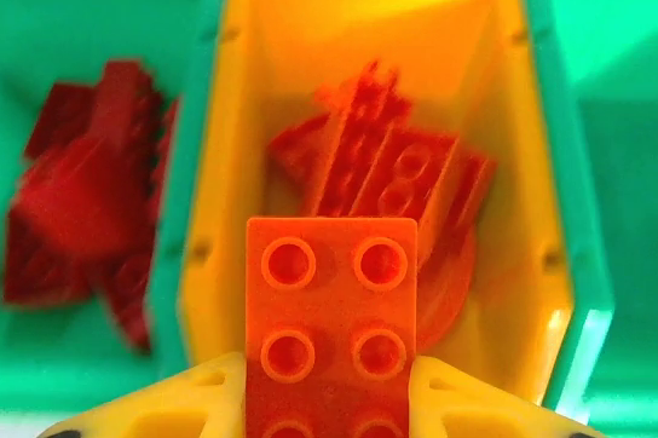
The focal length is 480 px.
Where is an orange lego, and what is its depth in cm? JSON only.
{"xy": [333, 344], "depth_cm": 8.4}
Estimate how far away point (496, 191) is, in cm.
19.6
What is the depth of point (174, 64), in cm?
24.0
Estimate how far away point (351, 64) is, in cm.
23.7
